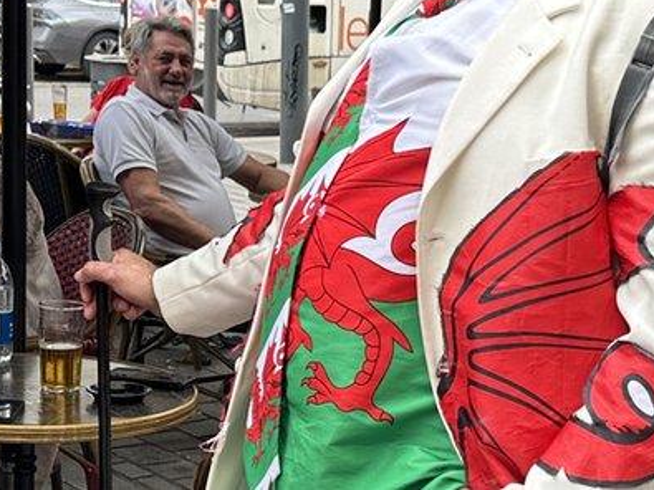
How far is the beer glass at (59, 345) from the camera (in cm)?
328.3
